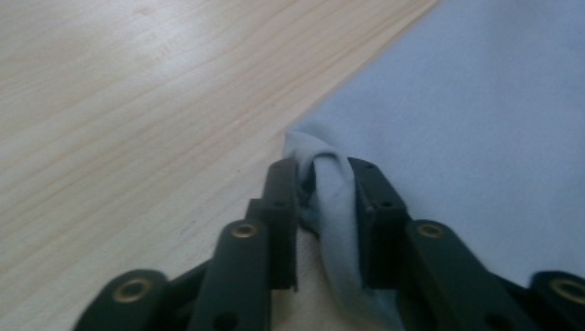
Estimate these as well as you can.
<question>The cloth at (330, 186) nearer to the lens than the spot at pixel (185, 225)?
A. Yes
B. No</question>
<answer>A. Yes</answer>
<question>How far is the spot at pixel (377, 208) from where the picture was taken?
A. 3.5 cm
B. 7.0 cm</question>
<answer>B. 7.0 cm</answer>
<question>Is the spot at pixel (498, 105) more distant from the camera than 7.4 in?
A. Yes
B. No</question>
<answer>B. No</answer>
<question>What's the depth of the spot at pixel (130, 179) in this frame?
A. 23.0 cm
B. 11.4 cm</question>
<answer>B. 11.4 cm</answer>
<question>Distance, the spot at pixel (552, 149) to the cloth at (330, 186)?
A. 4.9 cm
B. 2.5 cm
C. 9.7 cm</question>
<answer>C. 9.7 cm</answer>
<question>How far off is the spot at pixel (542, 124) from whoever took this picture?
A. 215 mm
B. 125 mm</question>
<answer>B. 125 mm</answer>
